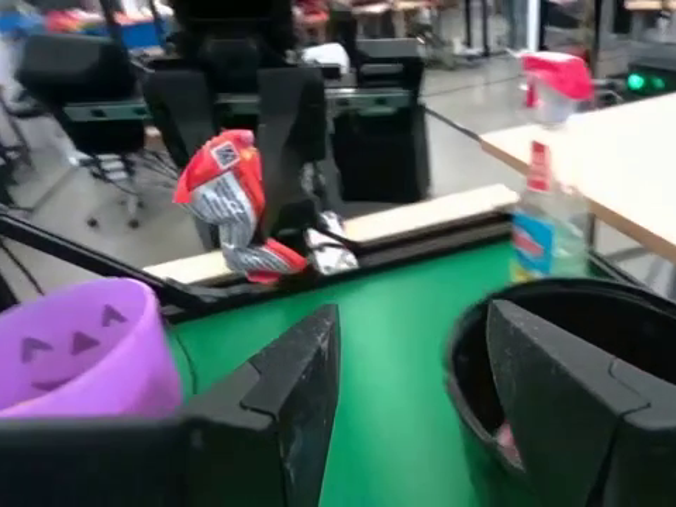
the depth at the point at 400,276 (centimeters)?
62.6cm
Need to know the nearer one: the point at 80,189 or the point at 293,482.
the point at 293,482
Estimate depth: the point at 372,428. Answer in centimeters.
42.1cm
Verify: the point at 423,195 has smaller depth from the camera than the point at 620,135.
no
